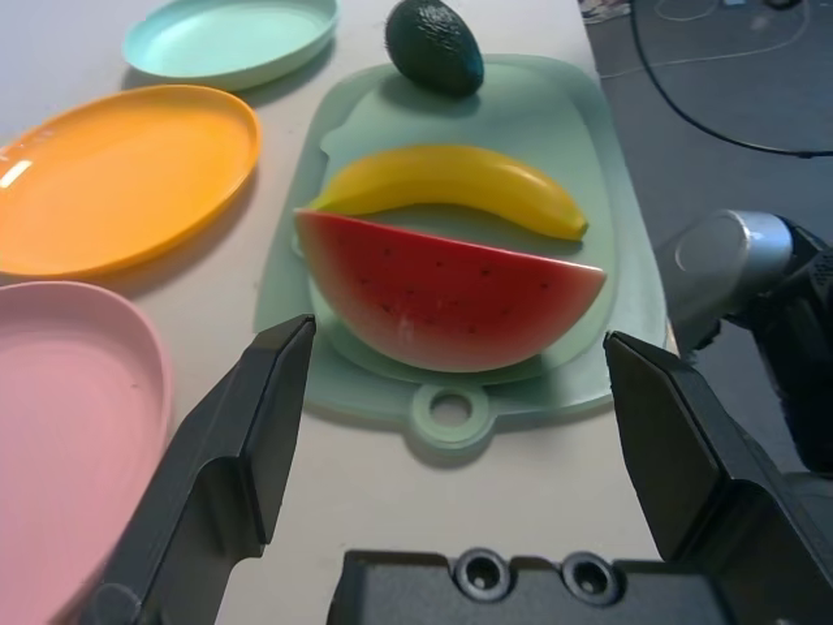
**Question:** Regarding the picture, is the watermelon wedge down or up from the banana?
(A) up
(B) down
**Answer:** B

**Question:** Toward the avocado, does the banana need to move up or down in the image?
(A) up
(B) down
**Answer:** A

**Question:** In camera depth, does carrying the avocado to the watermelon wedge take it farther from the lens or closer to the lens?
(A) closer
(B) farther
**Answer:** A

